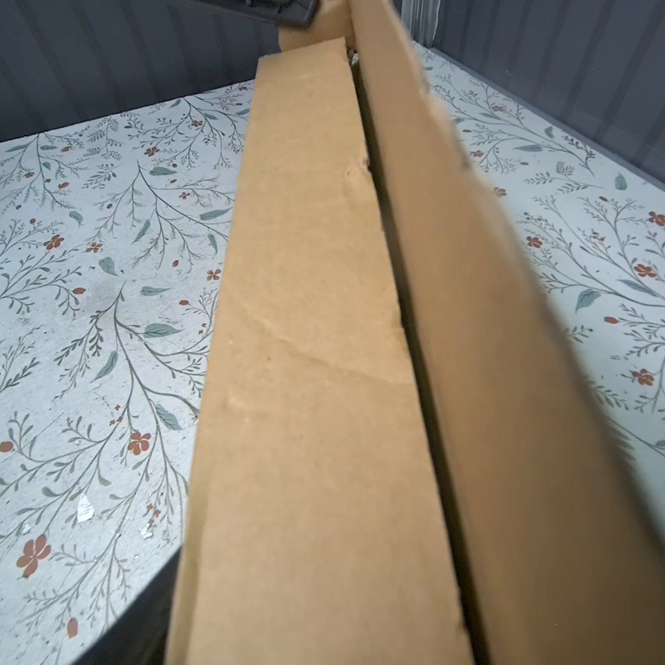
Input: To aim at the card at (318,403), where should the TCP go, across and up or down?
A: left 0.004 meters, up 0.039 meters
B: left 0.004 meters, down 0.039 meters
Output: A
Input: Depth of the card at (318,403) from the viewer?
A: 0.297 meters
B: 0.151 meters
C: 0.077 meters
Output: C
